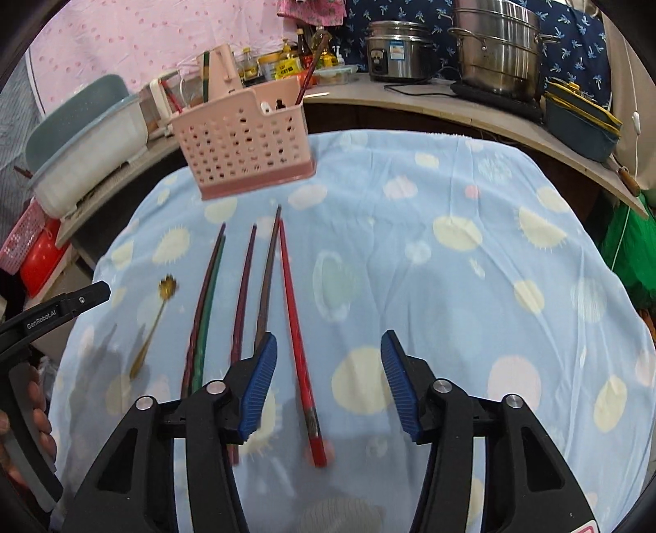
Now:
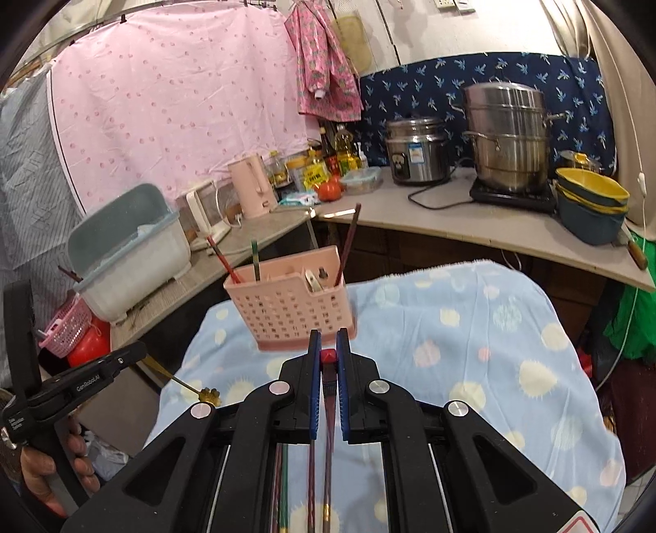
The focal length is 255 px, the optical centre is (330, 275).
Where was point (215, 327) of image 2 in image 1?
[161, 191]
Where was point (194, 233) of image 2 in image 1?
[155, 123]
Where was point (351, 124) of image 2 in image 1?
[332, 29]
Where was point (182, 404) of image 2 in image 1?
[112, 272]
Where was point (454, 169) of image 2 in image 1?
[436, 79]
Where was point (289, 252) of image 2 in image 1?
hidden
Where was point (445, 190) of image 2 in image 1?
[425, 87]
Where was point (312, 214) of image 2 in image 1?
hidden
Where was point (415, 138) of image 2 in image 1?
[397, 37]
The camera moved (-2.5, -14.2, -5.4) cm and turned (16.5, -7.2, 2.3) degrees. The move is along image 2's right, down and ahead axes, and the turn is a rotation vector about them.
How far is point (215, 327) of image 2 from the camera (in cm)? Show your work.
Same point in image 1: (161, 191)
Lens distortion: too large to triangulate
Estimated depth: about 52.2 cm
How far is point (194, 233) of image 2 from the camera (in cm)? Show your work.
Same point in image 1: (155, 123)
Lens distortion: too large to triangulate
Estimated depth: about 90.2 cm
